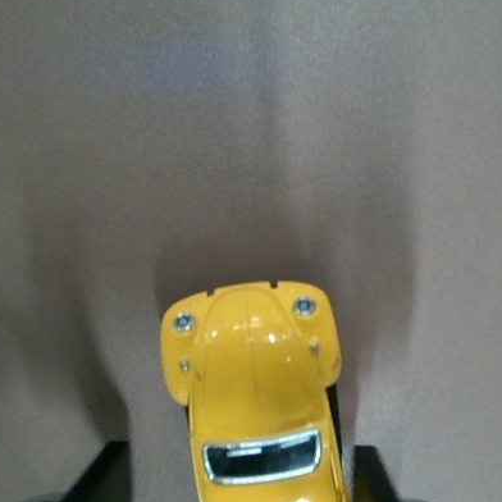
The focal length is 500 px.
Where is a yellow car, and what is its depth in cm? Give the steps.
Location: (250, 350)
Edge pixels: (190, 445), (338, 433)
Span in the image = sqrt((338 - 190)**2 + (445 - 433)**2) = 148 px
True span ~ 3.8 cm
Depth = focal length * true span / span in the image = 500 * 3.8 / 148 = 12.8 cm
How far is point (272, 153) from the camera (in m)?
0.132
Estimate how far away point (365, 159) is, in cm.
13.4
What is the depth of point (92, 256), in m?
0.139
